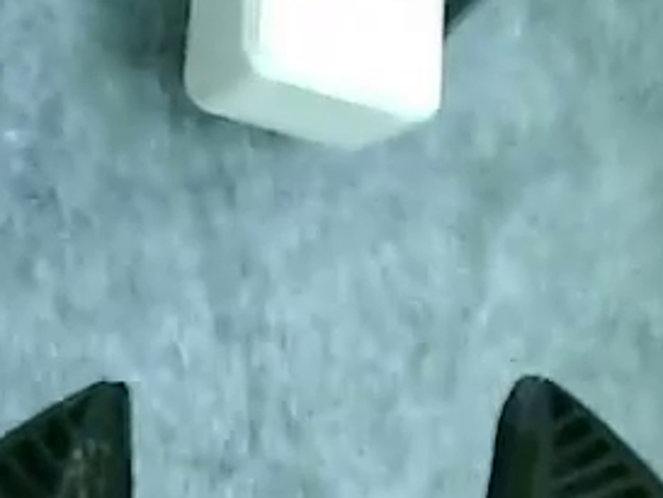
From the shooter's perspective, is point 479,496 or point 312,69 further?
point 479,496

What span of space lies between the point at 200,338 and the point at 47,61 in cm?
4.2

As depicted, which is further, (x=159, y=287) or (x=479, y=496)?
(x=479, y=496)

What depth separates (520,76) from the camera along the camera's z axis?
0.17 metres

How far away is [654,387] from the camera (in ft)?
0.62

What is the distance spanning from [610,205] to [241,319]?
0.07 metres

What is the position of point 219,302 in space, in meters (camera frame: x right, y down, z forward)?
(-0.015, 0.007, 0.147)

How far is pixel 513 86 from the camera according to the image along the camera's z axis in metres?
0.17

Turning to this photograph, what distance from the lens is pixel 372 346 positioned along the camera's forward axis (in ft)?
0.52

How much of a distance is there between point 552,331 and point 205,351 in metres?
0.06

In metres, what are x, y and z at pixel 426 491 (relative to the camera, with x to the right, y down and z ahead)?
(0.014, 0.036, 0.167)

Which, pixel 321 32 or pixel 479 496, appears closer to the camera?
pixel 321 32

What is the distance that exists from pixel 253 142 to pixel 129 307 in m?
0.03

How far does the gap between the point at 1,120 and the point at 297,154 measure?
0.04 m

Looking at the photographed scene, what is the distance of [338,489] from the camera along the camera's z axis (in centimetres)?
15.9

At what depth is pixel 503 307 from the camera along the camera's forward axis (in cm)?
17.1

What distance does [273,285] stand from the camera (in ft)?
0.49

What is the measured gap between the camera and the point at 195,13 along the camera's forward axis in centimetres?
14.1

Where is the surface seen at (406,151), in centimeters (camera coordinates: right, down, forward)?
(1.1, -1.4, 15.9)

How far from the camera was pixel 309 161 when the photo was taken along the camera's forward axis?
0.496 ft

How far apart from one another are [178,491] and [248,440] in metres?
0.01
